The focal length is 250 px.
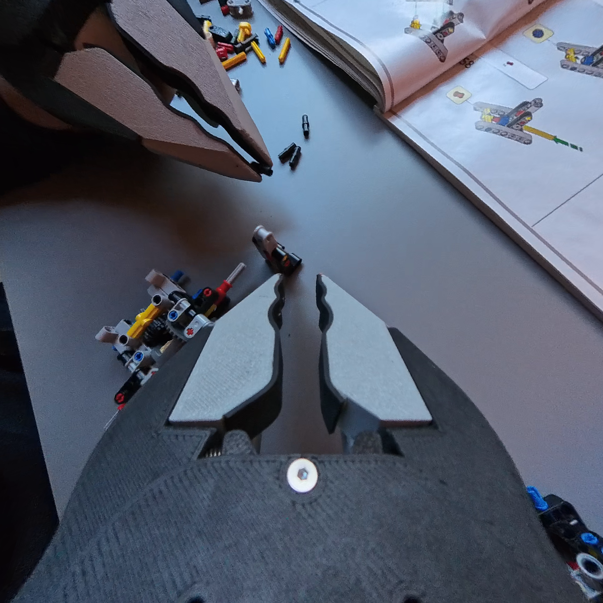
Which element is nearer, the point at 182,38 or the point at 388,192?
the point at 182,38

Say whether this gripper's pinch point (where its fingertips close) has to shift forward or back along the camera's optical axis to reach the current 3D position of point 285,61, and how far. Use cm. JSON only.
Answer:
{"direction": "forward", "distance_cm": 6.8}

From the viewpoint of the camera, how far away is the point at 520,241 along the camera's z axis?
0.523 feet

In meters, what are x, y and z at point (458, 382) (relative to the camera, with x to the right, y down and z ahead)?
(0.092, 0.048, 0.148)

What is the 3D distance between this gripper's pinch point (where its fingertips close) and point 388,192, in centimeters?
9.4

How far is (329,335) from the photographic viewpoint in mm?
92

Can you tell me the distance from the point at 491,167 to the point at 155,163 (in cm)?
25.7

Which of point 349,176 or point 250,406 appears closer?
point 250,406

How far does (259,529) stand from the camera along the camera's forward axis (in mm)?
43

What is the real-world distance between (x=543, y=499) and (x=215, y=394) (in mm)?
174

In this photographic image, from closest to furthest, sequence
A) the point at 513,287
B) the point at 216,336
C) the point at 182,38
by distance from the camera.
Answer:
1. the point at 216,336
2. the point at 182,38
3. the point at 513,287

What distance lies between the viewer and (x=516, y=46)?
0.187 m

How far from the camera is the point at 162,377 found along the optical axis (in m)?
0.075

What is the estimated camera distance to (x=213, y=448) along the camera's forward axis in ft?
0.198

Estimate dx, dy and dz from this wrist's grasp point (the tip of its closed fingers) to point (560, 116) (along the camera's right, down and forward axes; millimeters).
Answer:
(175, -111, 18)

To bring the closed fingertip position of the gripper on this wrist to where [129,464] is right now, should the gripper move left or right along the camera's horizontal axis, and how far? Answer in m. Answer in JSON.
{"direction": "left", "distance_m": 0.037}

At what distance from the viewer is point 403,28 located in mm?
180

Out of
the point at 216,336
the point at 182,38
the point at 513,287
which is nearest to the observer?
the point at 216,336

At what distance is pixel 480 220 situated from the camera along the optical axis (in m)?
0.169

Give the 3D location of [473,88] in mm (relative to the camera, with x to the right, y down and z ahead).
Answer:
(125, -156, 185)

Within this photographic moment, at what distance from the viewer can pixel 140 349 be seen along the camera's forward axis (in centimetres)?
16.2

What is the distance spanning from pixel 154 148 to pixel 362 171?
0.444 feet

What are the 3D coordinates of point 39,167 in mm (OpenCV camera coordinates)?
(-239, -122, 230)

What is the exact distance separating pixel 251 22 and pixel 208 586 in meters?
0.365

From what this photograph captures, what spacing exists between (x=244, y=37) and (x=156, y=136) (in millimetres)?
186

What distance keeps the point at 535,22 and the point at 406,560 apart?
0.330m

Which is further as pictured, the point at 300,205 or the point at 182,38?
the point at 300,205
